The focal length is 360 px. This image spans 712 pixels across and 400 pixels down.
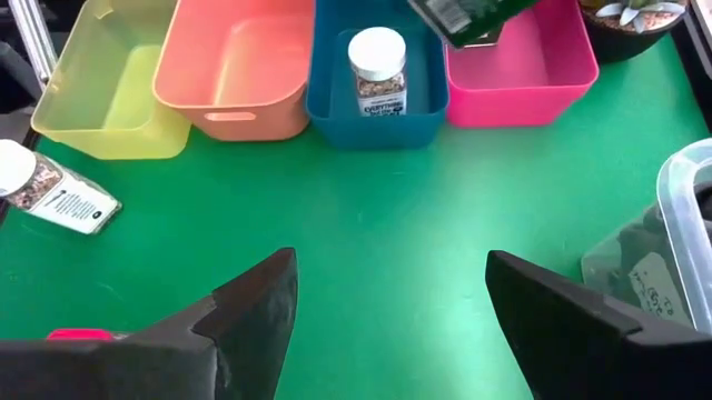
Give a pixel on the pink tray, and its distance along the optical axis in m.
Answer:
(523, 56), 0.400 m

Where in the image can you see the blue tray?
[335,111]

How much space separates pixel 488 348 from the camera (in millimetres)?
296

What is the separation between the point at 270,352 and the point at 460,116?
320mm

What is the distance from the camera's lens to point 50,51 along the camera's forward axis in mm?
435

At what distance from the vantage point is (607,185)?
0.339 m

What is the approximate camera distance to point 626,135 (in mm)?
357

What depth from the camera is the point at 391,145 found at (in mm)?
360

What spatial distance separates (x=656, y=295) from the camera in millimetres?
211

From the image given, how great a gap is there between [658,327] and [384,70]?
25.2cm

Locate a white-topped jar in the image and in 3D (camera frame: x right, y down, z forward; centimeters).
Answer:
(378, 67), at (1.5, -10.4, 27.7)

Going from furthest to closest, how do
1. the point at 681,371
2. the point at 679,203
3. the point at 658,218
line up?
1. the point at 658,218
2. the point at 679,203
3. the point at 681,371

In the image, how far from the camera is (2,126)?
1217 mm

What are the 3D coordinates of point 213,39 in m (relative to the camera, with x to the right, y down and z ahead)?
(-0.171, -0.191, 0.420)

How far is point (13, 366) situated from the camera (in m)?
0.035

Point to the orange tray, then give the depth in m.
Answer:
(235,67), 0.433 m

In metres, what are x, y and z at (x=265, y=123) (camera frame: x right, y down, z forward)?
(-0.089, -0.075, 0.344)

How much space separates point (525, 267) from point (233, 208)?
1.057ft

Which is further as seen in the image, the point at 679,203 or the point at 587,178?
the point at 587,178

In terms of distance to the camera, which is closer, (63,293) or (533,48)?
(63,293)

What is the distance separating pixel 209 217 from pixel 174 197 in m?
0.049
